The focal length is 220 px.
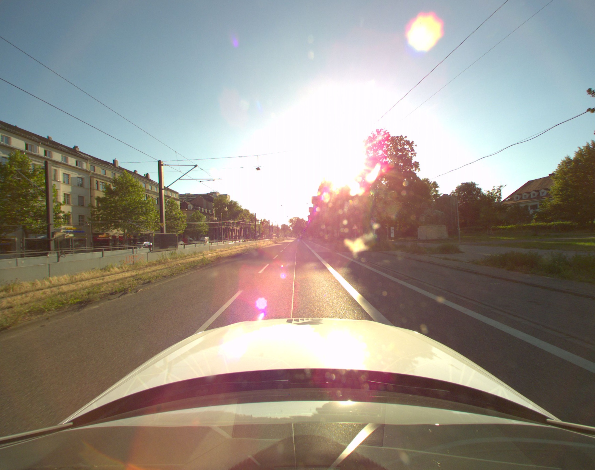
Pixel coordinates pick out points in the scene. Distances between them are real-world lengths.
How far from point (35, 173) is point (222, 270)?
34.9 metres

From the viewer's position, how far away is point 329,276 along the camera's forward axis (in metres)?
8.21

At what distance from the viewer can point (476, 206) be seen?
180 feet

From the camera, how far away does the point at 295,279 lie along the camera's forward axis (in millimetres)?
7584

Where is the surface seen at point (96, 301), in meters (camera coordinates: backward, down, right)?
(-5.11, 1.54, -4.70)

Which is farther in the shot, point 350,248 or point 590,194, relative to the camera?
point 590,194

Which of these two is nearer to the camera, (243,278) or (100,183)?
(243,278)

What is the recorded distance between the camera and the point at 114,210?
1511 inches

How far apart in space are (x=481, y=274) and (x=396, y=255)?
6362 mm

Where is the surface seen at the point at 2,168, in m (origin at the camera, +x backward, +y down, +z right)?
(-24.65, -7.13, -33.15)

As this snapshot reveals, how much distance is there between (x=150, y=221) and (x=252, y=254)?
37.1 m

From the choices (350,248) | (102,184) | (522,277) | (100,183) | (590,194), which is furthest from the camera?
(100,183)

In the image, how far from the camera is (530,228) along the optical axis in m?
41.3

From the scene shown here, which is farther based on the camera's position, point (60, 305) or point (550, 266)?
point (550, 266)

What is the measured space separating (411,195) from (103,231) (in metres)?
58.8

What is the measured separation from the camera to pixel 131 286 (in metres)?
6.53

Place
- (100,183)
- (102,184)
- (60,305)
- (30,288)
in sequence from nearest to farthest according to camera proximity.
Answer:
(60,305) < (30,288) < (102,184) < (100,183)

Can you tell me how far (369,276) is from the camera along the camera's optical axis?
809 centimetres

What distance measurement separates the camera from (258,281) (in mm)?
7433

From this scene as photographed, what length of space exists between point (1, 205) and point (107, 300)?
3386cm

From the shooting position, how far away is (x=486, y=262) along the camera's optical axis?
29.1 ft

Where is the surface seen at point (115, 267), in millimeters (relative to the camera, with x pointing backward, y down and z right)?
(-10651, 1612, -8901)

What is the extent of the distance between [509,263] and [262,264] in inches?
411
